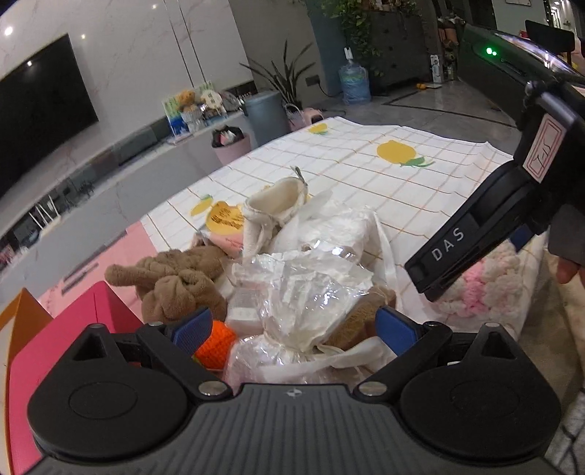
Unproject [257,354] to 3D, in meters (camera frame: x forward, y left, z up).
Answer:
(0.144, 0.020, -0.062)

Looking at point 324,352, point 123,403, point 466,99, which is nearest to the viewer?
point 123,403

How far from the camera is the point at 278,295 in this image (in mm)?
143

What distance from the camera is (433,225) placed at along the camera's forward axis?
0.913ft

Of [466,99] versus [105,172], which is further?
[466,99]

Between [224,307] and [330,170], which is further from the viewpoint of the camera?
[330,170]

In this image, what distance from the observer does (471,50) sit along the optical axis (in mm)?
81

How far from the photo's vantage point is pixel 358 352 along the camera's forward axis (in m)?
0.14

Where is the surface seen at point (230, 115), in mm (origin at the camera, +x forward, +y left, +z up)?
(1683, 434, 876)

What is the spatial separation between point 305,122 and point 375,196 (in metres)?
1.33

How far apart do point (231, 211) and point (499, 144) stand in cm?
164.0

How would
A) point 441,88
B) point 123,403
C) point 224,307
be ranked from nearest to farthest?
point 123,403
point 224,307
point 441,88

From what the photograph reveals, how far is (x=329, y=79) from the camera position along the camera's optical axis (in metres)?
2.25

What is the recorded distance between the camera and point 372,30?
1.97 m

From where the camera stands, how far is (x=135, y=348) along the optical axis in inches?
3.26

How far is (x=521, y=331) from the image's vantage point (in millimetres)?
152

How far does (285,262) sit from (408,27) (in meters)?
3.53

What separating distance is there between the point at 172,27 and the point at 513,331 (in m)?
2.12

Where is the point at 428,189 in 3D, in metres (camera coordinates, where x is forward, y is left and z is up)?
(0.330, -0.179, 0.073)

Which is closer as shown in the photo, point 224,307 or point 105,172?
point 224,307

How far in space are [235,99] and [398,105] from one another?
1372 millimetres

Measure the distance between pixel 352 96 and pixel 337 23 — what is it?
0.81m

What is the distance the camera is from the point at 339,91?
2394 mm
